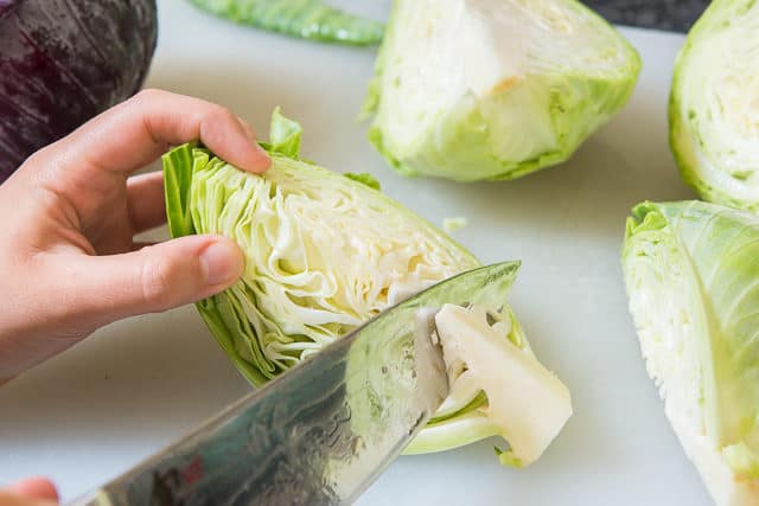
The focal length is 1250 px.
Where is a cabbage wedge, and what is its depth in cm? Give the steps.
Pixel: (352, 282)
Edges: (164, 158), (562, 424)
Apparent size = sqrt((562 - 164)^2 + (424 - 158)^2) = 479 px
Physical size ≈ 14.5 cm
Distance = focal length * physical size / apparent size = 1250 * 14.5 / 479 = 37.8 cm
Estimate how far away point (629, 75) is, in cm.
46.7
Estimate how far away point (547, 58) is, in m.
0.45
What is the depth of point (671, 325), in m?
0.40
